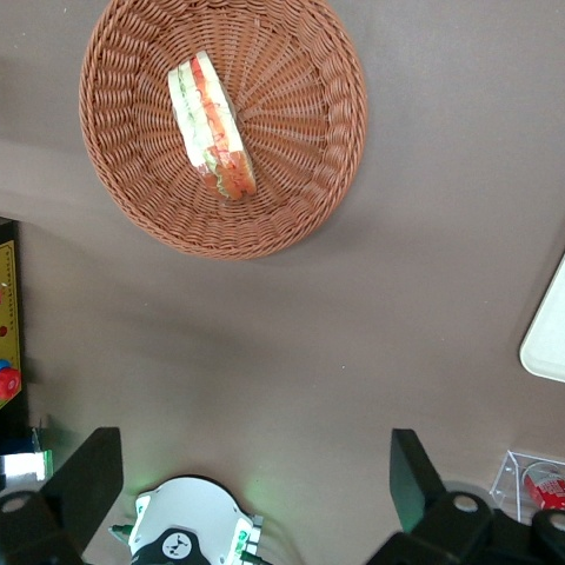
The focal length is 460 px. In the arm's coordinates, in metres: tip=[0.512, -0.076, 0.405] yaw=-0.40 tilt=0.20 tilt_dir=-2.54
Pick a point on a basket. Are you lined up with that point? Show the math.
Basket: pixel (284, 58)
Going straight down, the gripper lands at: (316, 229)
Offset right in the image: about -0.036 m
Offset up in the image: about 0.174 m
Image right, in the arm's axes = (cos(yaw), sin(yaw)) = (cos(-0.40), sin(-0.40)) = (0.921, -0.389)
Image up, in the arm's axes = (-sin(yaw), cos(yaw)) = (0.389, 0.921)
Move = offset right * image right + offset up * image up = -0.036 * (0.921, -0.389) + 0.174 * (0.389, 0.921) = (0.035, 0.174) m
Target = tip + move = (0.512, -0.076) + (0.035, 0.174) = (0.547, 0.098) m
Distance to move = sqrt(0.035^2 + 0.174^2) = 0.177 m
Lined up (within 0.02 m)? 0.177 >= 0.02, so no
